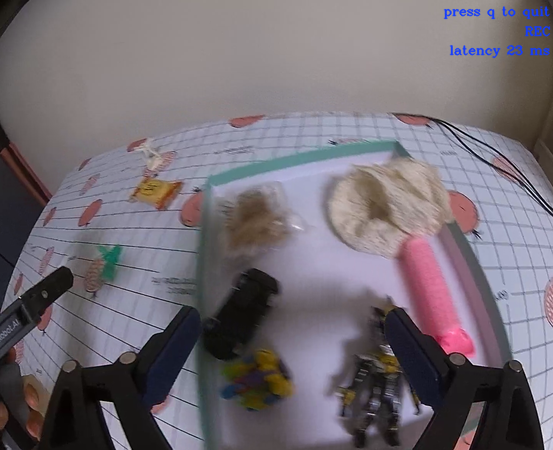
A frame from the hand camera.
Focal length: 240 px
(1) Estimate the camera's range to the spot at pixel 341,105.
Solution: 40.9 centimeters
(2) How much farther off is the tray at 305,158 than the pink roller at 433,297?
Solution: 12.1 centimeters
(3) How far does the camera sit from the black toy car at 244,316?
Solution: 16.3 centimeters
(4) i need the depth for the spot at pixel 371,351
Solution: 14.9 centimeters
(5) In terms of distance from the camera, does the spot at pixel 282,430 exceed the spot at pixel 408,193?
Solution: No
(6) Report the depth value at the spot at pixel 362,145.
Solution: 25.3 centimeters
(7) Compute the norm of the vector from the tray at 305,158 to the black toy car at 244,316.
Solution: 18.2 centimeters
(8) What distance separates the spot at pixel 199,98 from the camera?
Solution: 45.2 centimeters
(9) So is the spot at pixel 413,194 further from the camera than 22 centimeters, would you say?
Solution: No
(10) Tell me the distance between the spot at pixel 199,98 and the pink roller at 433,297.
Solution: 53.7 centimeters
